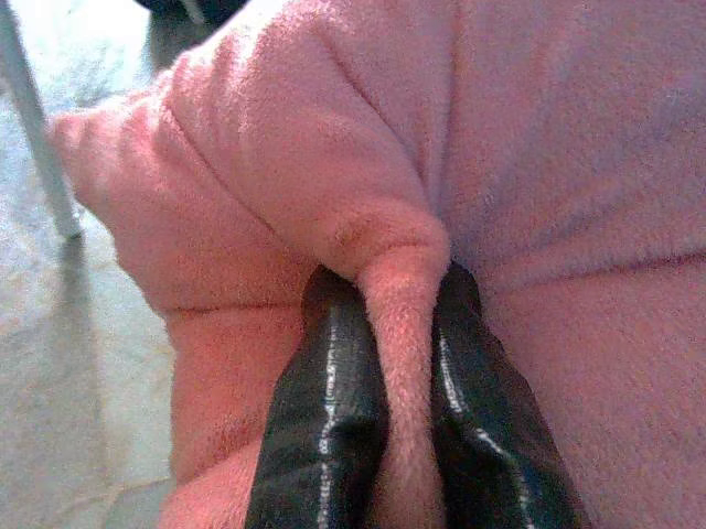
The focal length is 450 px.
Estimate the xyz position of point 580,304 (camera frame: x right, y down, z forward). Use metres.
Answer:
(0.043, 0.008, 0.086)

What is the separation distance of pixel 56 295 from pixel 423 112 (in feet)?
1.571

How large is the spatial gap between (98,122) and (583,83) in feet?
0.437

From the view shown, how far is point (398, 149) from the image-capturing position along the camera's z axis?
0.283ft

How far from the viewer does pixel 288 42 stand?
0.283 feet

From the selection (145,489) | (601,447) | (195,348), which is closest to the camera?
(601,447)

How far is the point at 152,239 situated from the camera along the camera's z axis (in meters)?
0.113

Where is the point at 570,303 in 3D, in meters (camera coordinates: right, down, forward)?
(0.041, 0.007, 0.086)

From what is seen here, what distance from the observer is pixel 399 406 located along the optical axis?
58 mm

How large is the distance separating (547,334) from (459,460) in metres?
0.041

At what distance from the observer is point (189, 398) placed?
10.6 centimetres

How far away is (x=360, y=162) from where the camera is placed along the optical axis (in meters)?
0.081

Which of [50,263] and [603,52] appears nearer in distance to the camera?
[603,52]

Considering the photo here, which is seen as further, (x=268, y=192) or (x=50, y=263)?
(x=50, y=263)

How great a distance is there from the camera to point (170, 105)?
0.114 metres

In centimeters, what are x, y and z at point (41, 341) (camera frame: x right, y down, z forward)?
(-29.8, 7.2, 42.3)

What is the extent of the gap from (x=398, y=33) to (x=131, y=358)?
407 mm

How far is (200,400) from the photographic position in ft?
0.337

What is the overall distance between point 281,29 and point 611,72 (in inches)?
2.45

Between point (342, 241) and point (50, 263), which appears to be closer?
point (342, 241)

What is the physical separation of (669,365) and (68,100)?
73.3 cm

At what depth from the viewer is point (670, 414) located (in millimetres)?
72

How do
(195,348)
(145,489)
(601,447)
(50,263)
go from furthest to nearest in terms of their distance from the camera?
(50,263), (145,489), (195,348), (601,447)
